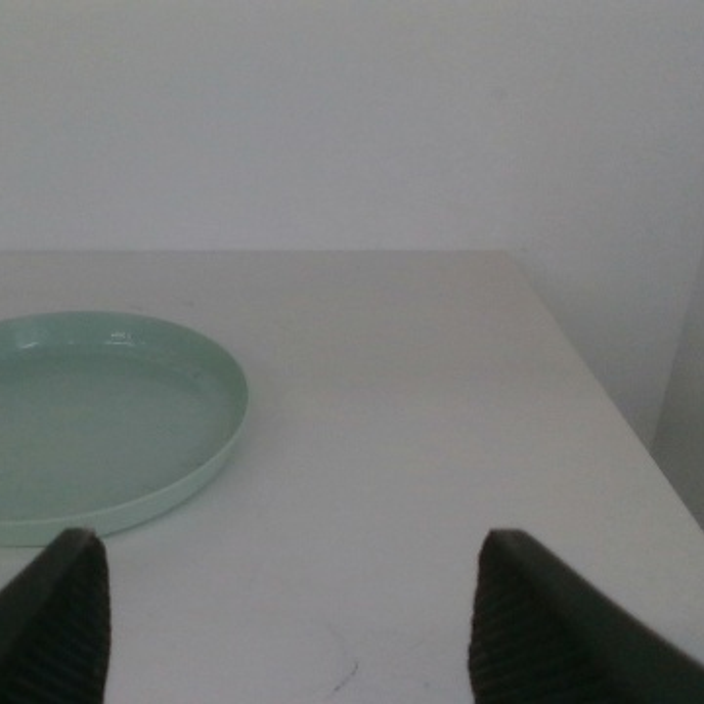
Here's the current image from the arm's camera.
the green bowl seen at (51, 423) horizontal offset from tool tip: 11 centimeters to the left
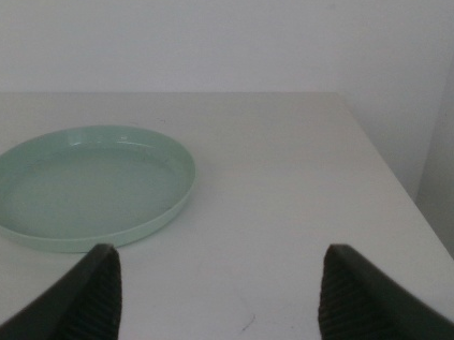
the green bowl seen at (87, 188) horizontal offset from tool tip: 11 centimeters to the left
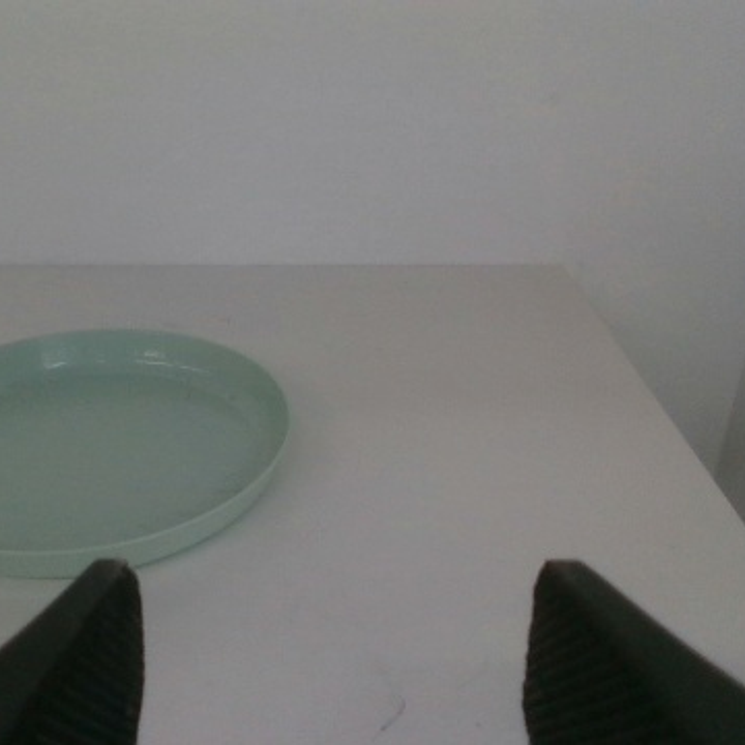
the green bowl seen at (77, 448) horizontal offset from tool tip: 11 centimeters to the left
